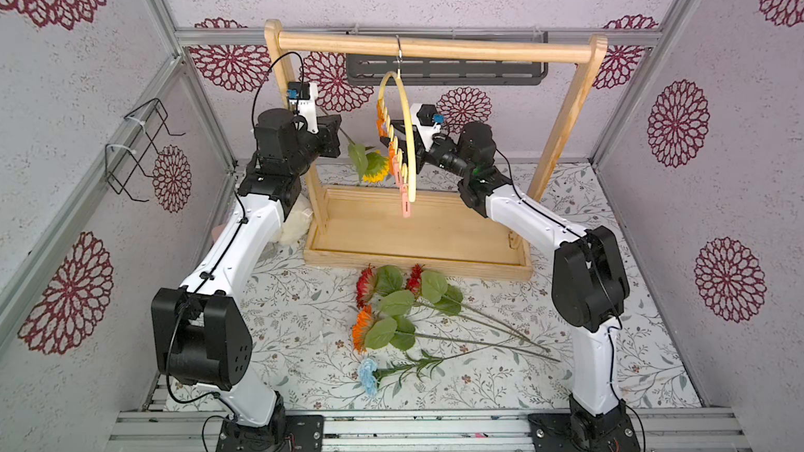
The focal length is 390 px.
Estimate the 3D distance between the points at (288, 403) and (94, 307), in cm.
41.4
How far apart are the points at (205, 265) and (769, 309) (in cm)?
95.9
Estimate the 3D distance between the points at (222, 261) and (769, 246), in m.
0.931
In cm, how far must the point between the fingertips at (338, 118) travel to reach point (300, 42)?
19.5
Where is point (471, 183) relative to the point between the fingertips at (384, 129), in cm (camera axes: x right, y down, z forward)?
16.5, 11.6, -8.0
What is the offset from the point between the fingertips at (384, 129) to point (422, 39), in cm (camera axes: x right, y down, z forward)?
6.6, -11.2, -17.8
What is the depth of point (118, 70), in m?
0.782
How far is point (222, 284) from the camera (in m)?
0.467
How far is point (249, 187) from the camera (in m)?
0.602
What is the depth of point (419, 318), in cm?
91.6
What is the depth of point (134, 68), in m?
0.834
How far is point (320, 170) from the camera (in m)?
1.226
